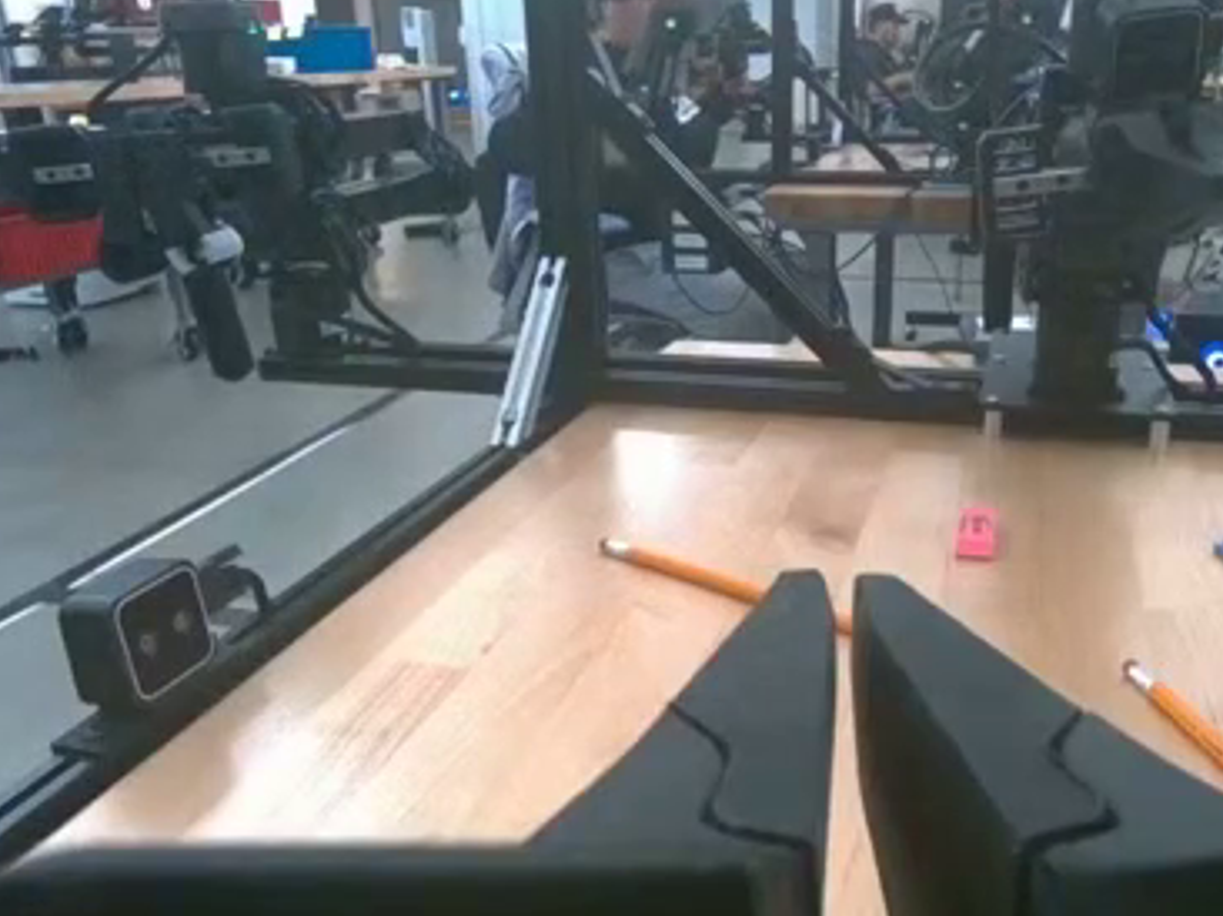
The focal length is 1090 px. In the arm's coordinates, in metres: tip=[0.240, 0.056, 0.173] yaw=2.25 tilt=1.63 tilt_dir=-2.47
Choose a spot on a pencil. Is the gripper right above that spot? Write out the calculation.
Pencil: pixel (1134, 673)
Spot straight below the gripper: below the picture
Gap right in the picture ≈ 0.148 m
Gap up in the picture ≈ 0.300 m
Picture right, in the arm's axes = (cos(yaw), sin(yaw)) = (cos(2.25), sin(2.25)) = (-0.628, 0.778)
Picture up, in the arm's axes = (-sin(yaw), cos(yaw)) = (-0.778, -0.628)
Move = gap right × picture right + gap up × picture up = 0.148 × (-0.628, 0.778) + 0.300 × (-0.778, -0.628) = (-0.326, -0.073) m
New position = tip + move = (0.240, 0.056) + (-0.326, -0.073) = (-0.086, -0.017) m
Length of the move = √((-0.326)² + (-0.073)²) = 0.334 m
Lined up (within 0.02 m)? 0.334 ≥ 0.02, so no
